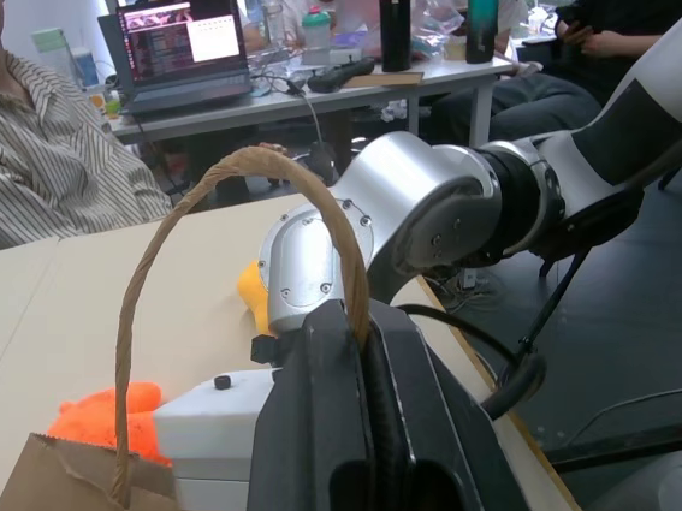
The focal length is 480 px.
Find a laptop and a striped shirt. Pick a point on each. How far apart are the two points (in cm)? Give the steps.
Laptop: at (178, 53), depth ≈ 127.2 cm
Striped shirt: at (15, 173), depth ≈ 83.7 cm
Difference in the image plane ≈ 45.8 cm
Depth difference = 127.2 − 83.7 = 43.5 cm
Straight-line distance = √(difference in the image plane² + depth difference²) = √(45.8² + 43.5²) = 63.2 cm
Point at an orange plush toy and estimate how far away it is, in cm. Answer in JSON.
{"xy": [84, 421], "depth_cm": 33.0}
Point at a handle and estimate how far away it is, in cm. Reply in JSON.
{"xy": [354, 271], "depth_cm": 8.3}
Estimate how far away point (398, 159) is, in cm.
22.0
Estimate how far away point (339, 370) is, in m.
0.069
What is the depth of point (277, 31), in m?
1.596
